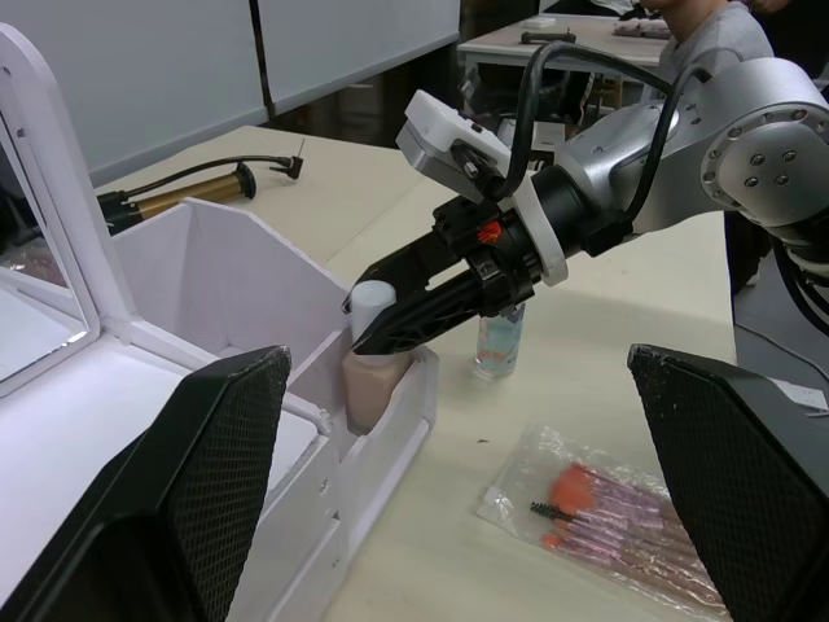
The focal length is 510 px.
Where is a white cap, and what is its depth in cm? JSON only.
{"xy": [372, 297], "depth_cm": 27.7}
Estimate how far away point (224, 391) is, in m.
0.073
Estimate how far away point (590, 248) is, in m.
0.261
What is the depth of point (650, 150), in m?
0.236
